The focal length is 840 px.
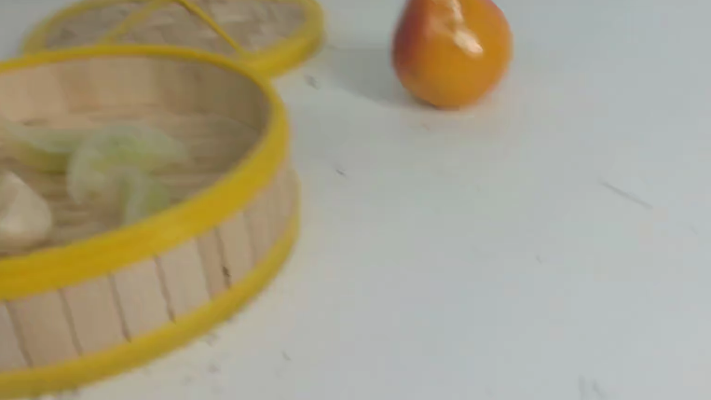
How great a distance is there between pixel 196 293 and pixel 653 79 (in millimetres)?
350

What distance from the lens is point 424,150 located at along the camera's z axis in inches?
19.92

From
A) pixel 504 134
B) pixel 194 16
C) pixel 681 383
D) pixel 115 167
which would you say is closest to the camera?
pixel 681 383

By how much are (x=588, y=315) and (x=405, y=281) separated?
0.288 ft

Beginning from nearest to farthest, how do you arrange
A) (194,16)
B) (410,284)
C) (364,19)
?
(410,284) < (194,16) < (364,19)

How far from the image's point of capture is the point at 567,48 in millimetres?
616

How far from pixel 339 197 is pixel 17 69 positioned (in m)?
0.197

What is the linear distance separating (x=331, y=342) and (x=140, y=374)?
80 mm

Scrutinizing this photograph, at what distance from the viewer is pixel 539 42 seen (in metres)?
0.630

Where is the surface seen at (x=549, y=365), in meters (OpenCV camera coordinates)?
(0.080, 0.068, 0.343)

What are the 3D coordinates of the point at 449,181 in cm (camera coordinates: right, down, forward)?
(5.3, -1.1, 47.4)

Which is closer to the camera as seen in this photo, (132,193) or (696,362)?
(696,362)

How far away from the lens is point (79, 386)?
1.196ft

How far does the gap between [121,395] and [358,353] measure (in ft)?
0.318

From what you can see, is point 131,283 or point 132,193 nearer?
point 131,283

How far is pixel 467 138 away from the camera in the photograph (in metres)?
0.515

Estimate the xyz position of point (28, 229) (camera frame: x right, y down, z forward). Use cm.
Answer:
(-14.2, 1.3, 39.0)

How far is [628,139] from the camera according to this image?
1.619 feet

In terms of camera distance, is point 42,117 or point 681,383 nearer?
point 681,383

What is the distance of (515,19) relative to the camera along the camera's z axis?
26.40 inches

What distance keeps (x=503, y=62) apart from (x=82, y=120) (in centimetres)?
25.7

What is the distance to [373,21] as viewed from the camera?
69.1 centimetres

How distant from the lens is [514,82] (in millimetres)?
573
